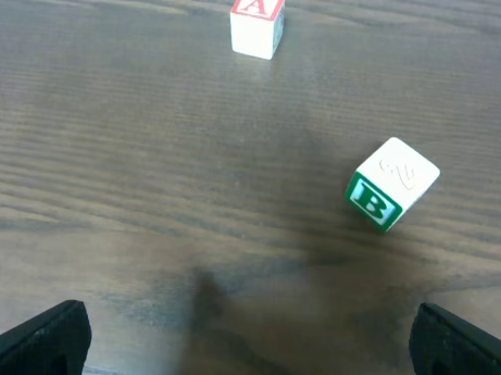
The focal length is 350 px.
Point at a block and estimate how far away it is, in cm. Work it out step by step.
Position in the image: (398, 174)
Edge pixels: (361, 211), (417, 152)
Size in the image = √((417 − 361)² + (211 − 152)²) = 81 px
Real size ≈ 4.1 cm
Depth = focal length × real size ÷ size in the image = 350 × 4.1 ÷ 81 = 17.7 cm
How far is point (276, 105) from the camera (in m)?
0.230
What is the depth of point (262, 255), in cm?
18.6
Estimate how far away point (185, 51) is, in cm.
25.4
